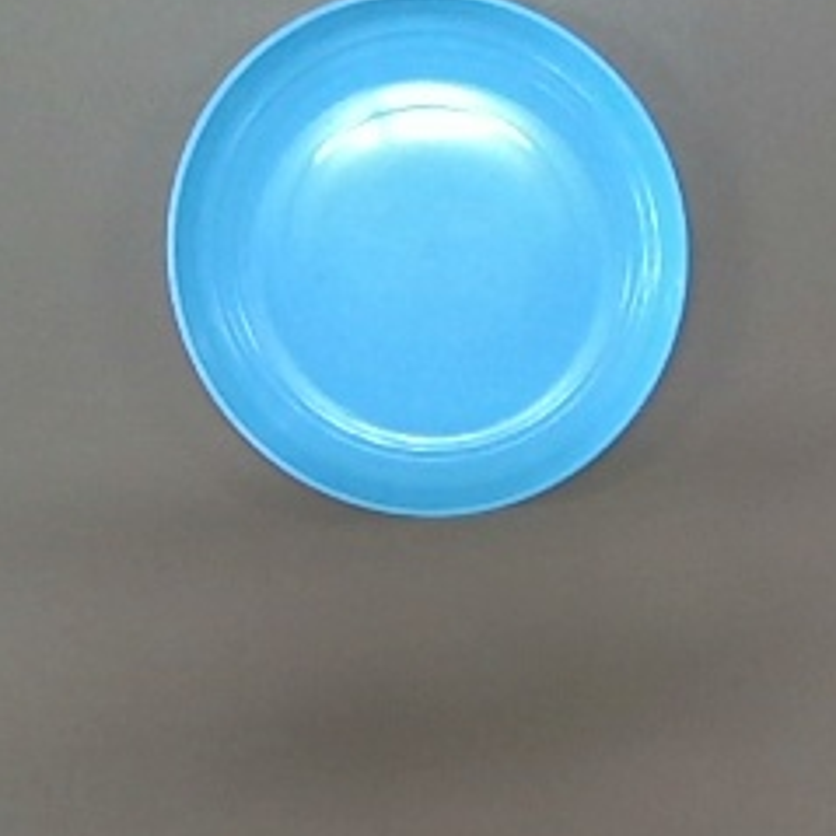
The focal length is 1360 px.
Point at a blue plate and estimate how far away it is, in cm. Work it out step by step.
Position in the image: (428, 229)
Edges: (169, 251), (687, 251)
Size in the image = 687 − 169 = 518 px
Actual size ≈ 19.7 cm
Depth = focal length × actual size ÷ size in the image = 1360 × 19.7 ÷ 518 = 51.7 cm
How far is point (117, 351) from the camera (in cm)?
54.0
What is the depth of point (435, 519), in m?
0.57
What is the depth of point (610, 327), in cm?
53.8
